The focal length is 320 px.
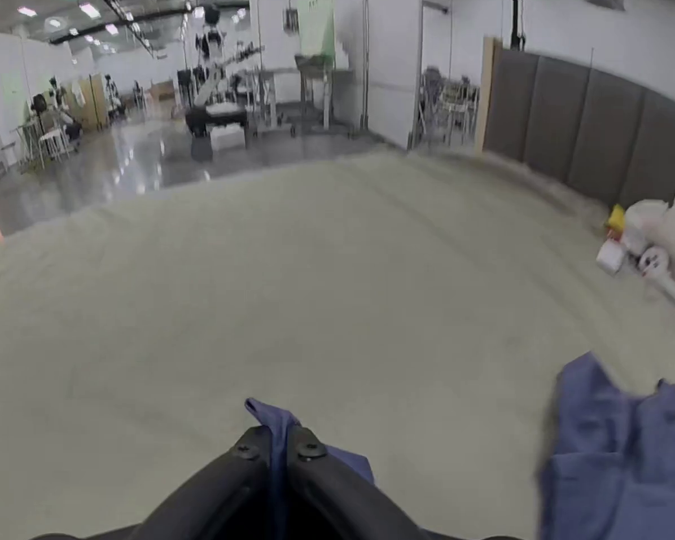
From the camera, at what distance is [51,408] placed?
0.592ft

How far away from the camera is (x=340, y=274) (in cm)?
36.9

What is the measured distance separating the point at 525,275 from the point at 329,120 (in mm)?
3889

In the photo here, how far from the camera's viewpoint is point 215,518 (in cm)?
5.5

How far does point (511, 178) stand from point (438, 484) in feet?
2.380

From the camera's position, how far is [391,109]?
8.848 feet

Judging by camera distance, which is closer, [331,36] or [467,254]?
[467,254]

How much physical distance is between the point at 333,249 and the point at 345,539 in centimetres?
36.9

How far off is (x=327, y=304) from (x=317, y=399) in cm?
11.3

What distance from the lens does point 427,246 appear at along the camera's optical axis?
43.1cm

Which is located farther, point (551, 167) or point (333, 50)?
point (333, 50)

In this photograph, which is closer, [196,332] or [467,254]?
[196,332]

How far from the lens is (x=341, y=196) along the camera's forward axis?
22.13 inches

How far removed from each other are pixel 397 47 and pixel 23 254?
9.506ft

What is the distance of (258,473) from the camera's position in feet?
0.241

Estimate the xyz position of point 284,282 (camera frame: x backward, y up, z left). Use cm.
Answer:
(-35.1, -1.4, 5.8)

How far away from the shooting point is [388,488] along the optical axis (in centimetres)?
17.8

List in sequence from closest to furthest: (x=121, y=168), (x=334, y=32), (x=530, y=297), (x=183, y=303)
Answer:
(x=183, y=303)
(x=530, y=297)
(x=121, y=168)
(x=334, y=32)

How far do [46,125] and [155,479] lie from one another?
20.347 feet

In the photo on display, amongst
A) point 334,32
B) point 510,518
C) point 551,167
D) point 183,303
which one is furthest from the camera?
point 334,32

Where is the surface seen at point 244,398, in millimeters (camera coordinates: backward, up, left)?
(-227, -100, 70)

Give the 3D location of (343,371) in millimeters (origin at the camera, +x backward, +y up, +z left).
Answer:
(-257, -84, -6)

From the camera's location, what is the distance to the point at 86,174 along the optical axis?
8.655 feet
